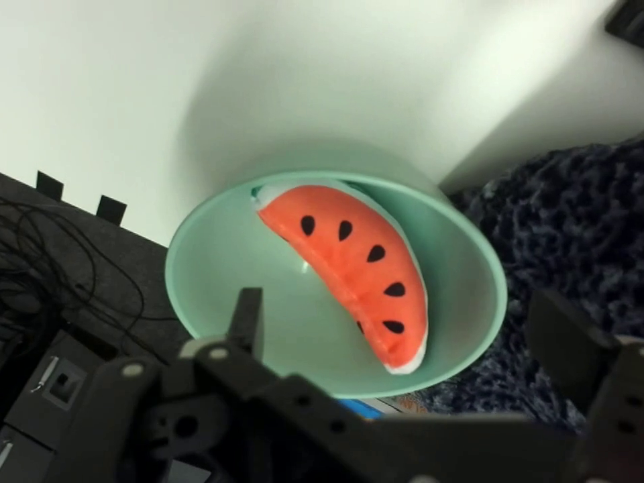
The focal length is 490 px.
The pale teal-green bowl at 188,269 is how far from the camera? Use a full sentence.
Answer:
The depth of the pale teal-green bowl at 188,269 is 25.1 cm.
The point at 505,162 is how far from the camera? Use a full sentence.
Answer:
The depth of the point at 505,162 is 28.0 cm.
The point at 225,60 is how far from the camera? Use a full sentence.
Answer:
The depth of the point at 225,60 is 25.4 cm.
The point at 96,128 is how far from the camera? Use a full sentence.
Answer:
The depth of the point at 96,128 is 28.9 cm.
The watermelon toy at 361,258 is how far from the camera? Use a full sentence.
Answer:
The depth of the watermelon toy at 361,258 is 26.6 cm.
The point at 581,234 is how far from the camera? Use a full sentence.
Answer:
The depth of the point at 581,234 is 21.2 cm.
